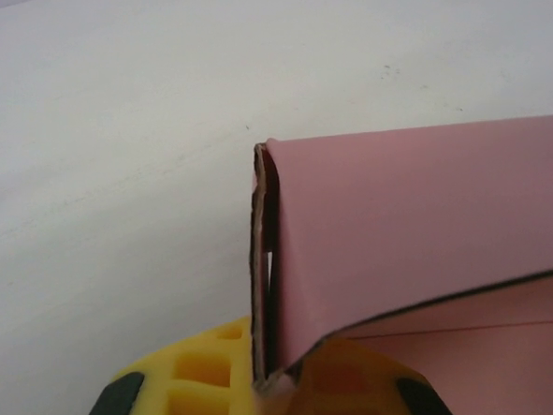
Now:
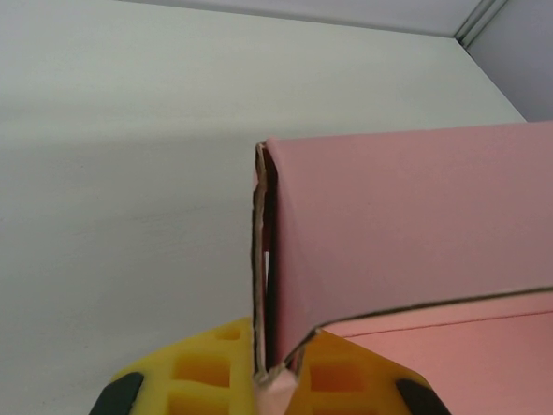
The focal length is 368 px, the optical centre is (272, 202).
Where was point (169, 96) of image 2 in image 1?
[43, 85]
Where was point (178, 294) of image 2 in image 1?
[19, 346]
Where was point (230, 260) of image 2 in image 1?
[113, 267]
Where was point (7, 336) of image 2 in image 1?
out of view
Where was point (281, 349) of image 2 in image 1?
on the gripper
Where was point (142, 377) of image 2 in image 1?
on the gripper
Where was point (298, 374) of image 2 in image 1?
on the gripper
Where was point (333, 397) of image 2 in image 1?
on the gripper
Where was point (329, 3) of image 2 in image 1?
out of view
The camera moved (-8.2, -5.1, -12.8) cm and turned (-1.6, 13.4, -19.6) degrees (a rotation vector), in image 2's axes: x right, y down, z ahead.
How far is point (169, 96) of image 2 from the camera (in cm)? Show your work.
In image 1: (43, 85)
Lens distortion: small
Without the rotation = (43, 85) rotated by (1.6, -13.4, 19.6) degrees = (-31, -50)
Shift in x = -31 - 169 = -200 px
Pixels from centre = -31 - 272 = -303 px
Depth = (focal length * move right - pixels from centre * move ahead) / shift = (368 * (-8.2) - (-303) * (-12.8)) / (-200) = (-3017.6 - 3878.4) / (-200) = -6896 / (-200) = 34.5 cm
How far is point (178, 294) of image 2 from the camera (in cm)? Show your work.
In image 1: (19, 346)
Lens distortion: small
Without the rotation = (19, 346) rotated by (1.6, -13.4, 19.6) degrees = (-176, 236)
Shift in x = -176 - 178 = -354 px
Pixels from centre = -176 - 272 = -448 px
Depth = (focal length * move right - pixels from centre * move ahead) / shift = (368 * (-8.2) - (-448) * (-12.8)) / (-354) = (-3017.6 - 5734.4) / (-354) = -8752 / (-354) = 24.7 cm
